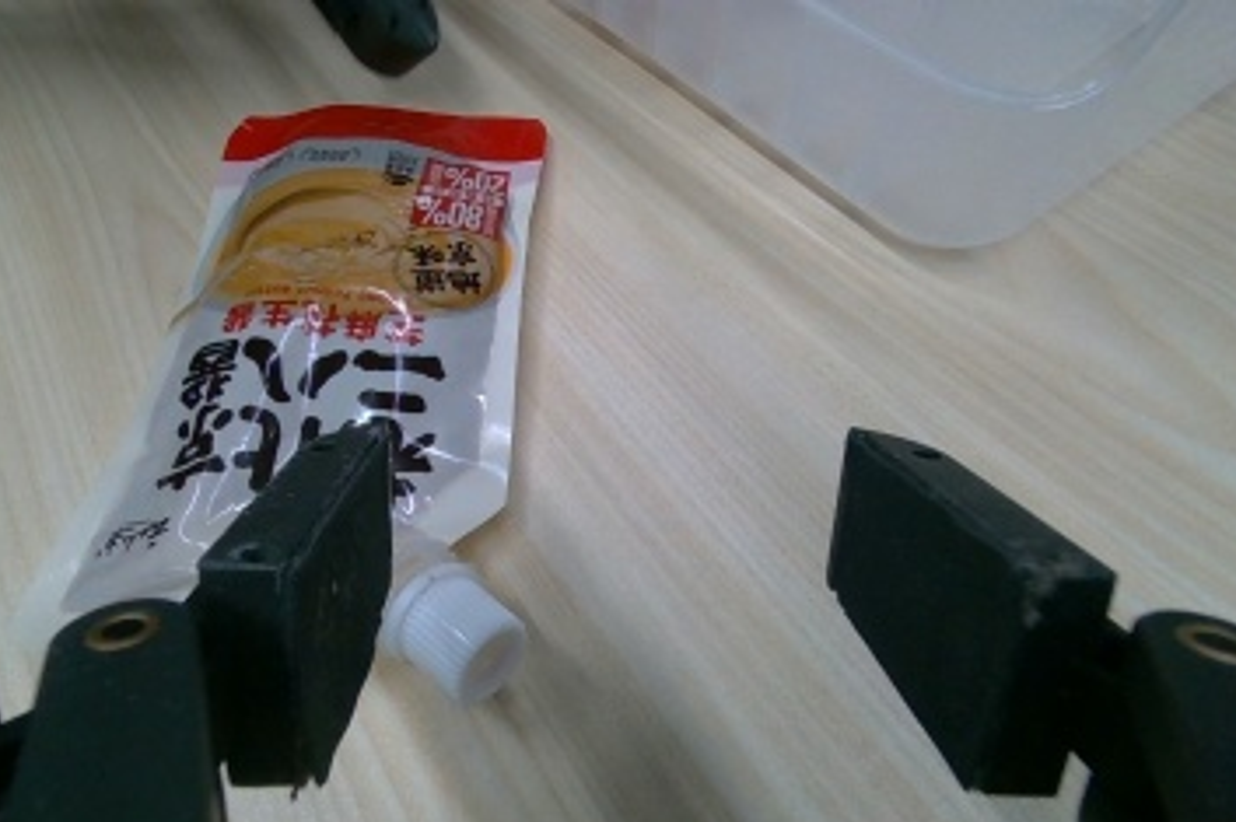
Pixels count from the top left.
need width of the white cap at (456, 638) 1.8 centimetres
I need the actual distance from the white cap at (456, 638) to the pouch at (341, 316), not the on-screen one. 8.0 centimetres
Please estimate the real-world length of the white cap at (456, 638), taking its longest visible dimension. 2.5 centimetres
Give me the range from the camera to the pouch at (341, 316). 17.4 centimetres
